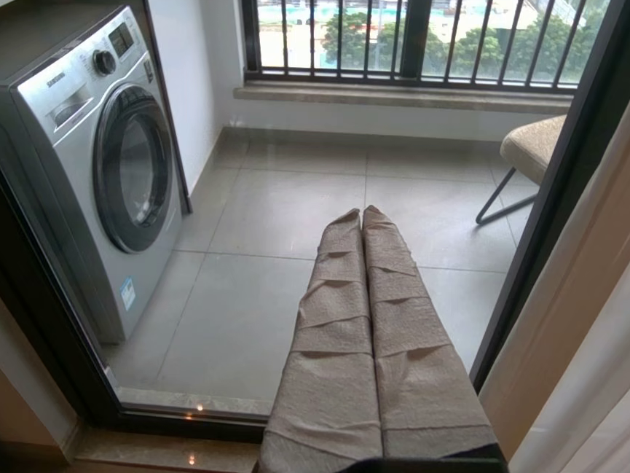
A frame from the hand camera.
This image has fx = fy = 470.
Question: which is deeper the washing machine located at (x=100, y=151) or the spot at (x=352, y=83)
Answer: the spot at (x=352, y=83)

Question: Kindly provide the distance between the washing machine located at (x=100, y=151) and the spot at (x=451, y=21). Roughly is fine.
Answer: ~1.5 m

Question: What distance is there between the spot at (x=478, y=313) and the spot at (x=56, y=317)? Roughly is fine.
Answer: ~1.2 m

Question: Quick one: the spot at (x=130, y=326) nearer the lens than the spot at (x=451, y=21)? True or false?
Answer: true

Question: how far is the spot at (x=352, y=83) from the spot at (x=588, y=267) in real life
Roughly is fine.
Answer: ~1.8 m

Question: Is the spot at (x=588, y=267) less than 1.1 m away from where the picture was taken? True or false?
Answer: true

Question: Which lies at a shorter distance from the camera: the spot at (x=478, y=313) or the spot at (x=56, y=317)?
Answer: the spot at (x=56, y=317)

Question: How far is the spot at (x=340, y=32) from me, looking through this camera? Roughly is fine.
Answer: ~2.0 m

